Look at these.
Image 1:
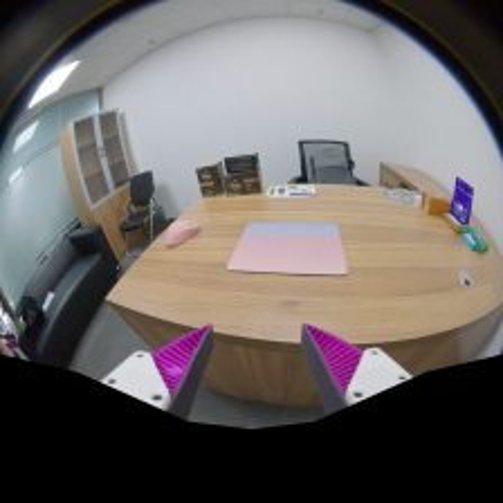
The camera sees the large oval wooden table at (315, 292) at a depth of 34.3 cm.
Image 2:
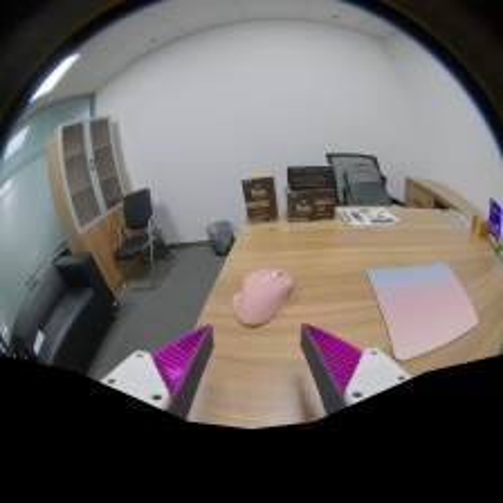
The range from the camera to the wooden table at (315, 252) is 44.2 cm.
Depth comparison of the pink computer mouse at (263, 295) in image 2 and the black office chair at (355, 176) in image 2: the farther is the black office chair.
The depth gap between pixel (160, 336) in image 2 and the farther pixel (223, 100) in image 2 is 22.3 cm.
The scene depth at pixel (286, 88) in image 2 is 124.8 cm.
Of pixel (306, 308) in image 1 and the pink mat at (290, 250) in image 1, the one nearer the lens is pixel (306, 308) in image 1.
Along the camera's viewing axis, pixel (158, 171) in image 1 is 214.8 cm out.
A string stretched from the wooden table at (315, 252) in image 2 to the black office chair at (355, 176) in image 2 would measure 100.1 cm.
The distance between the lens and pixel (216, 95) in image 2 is 134.9 cm.
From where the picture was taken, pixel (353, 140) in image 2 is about 139.7 cm away.
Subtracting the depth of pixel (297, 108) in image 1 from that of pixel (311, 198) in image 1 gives -77.0 cm.
